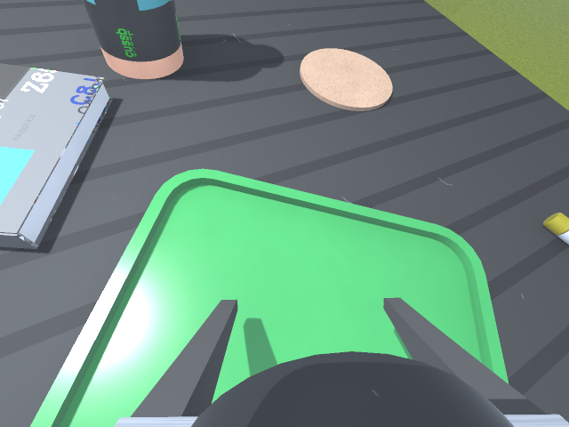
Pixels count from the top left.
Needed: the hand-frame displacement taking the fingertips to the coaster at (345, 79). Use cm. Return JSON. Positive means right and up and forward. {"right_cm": 4.6, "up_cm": 14.4, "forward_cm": 16.9}
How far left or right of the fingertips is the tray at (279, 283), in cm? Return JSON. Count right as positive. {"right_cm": -1.5}
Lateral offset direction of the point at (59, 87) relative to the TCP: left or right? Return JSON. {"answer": "left"}
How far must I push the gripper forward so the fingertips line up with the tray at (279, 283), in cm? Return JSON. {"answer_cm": 3.0}
